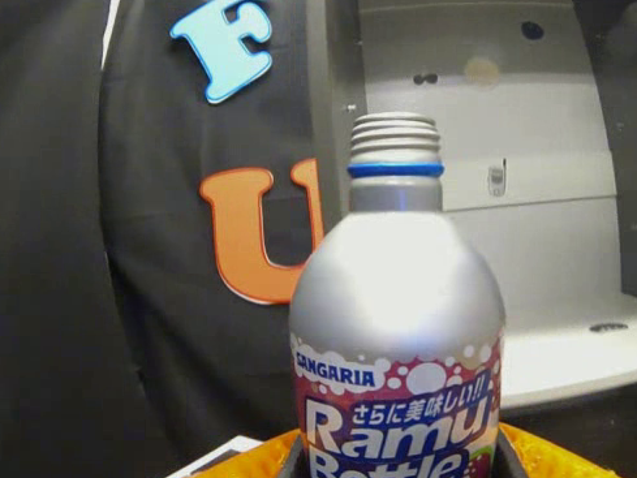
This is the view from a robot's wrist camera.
Question: The point at (205, 318) from the point at (113, 56), distance? [inches] A rough figure will do. Write numbers in words.
Answer: twenty-nine inches

Question: The point at (541, 284) from the point at (545, 461), distance? [inches] A rough figure will do. Write numbers in words.
Answer: eighteen inches

Question: The point at (145, 193) from the point at (69, 298), distance? [inches] A rough figure will do. Write numbers in words.
Answer: eleven inches

Question: Between the point at (545, 461) and the point at (69, 298), how much farther out is the latter? [inches] A rough figure will do. Write numbers in words.
Answer: twenty-three inches

Question: How far off is the point at (84, 77) from whoever took this picture? [inches] A rough figure will do. Write numbers in words.
Answer: twenty-nine inches

